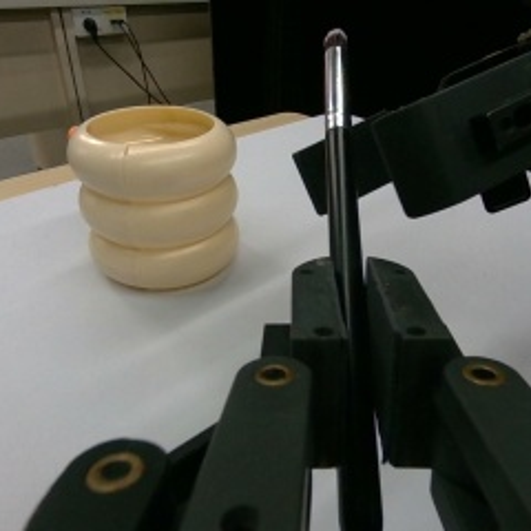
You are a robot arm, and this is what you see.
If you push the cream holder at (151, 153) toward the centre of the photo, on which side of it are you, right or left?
left
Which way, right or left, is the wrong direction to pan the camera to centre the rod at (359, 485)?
left
